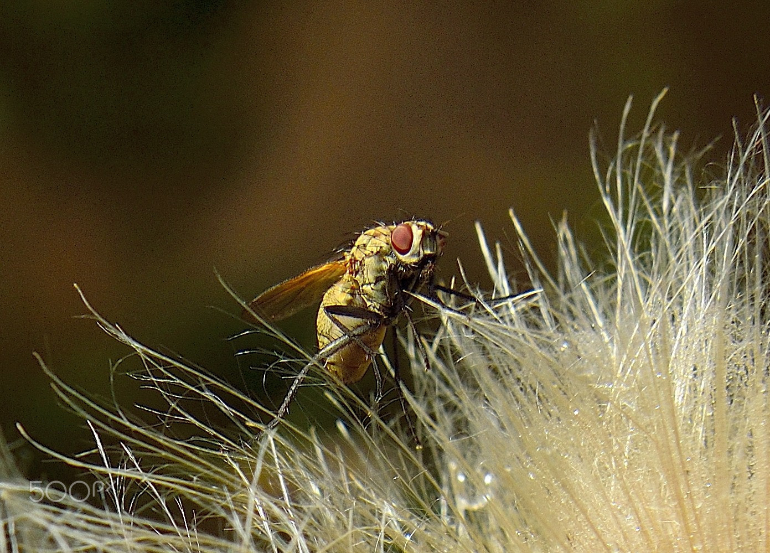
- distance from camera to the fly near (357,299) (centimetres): 5.2
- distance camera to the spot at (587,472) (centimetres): 4.2
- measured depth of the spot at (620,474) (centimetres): 4.1
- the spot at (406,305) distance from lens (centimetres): 5.1
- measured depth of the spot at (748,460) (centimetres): 4.1
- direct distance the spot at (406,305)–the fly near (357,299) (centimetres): 0.2
